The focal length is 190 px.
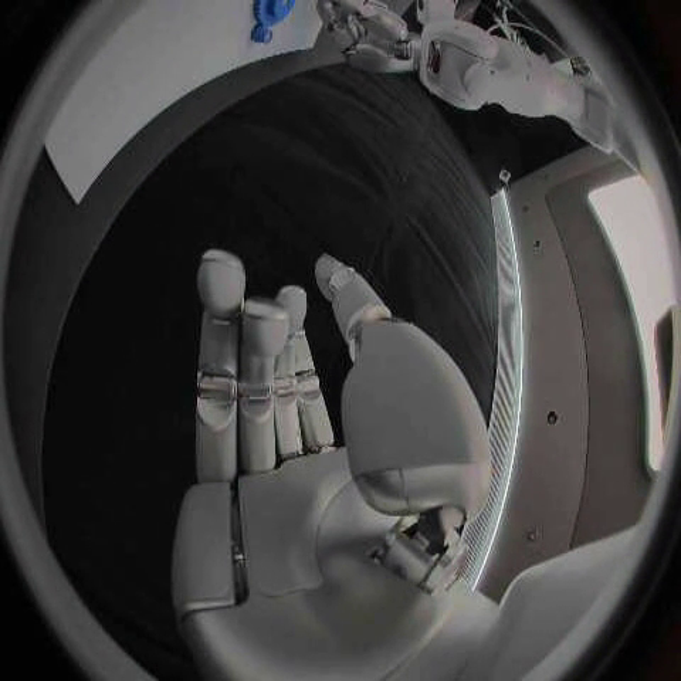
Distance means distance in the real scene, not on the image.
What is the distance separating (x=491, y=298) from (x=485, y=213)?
0.898 meters

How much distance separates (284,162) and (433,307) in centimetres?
88.6

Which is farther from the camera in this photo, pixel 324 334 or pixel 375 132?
pixel 375 132

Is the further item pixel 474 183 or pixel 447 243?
pixel 474 183

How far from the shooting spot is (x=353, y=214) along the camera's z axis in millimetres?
734

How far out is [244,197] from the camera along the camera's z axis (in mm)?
528

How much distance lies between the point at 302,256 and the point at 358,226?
0.279 m

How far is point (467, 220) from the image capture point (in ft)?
4.151

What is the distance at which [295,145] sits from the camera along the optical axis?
0.622 meters

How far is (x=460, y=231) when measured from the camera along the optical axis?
1.172m

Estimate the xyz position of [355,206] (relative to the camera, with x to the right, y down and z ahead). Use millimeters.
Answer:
(87, -456, 740)

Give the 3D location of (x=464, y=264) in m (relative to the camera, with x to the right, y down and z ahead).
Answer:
(0.930, -0.435, 1.152)

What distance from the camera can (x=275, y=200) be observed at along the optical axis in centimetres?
58.2

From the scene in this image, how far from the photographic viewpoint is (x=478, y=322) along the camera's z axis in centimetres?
120.2

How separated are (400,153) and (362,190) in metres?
0.494

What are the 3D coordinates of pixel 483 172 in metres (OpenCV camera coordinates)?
(1.928, -1.752, 1.680)

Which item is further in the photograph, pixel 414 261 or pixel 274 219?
pixel 414 261

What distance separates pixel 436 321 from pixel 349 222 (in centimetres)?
60.8

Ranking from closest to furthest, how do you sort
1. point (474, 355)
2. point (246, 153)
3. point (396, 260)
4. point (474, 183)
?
point (246, 153)
point (396, 260)
point (474, 355)
point (474, 183)

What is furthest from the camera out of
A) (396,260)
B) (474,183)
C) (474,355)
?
(474,183)

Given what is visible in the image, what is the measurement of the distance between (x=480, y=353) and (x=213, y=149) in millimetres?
1764

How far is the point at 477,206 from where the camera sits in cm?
144.6

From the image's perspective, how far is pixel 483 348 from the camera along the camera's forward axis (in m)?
1.218
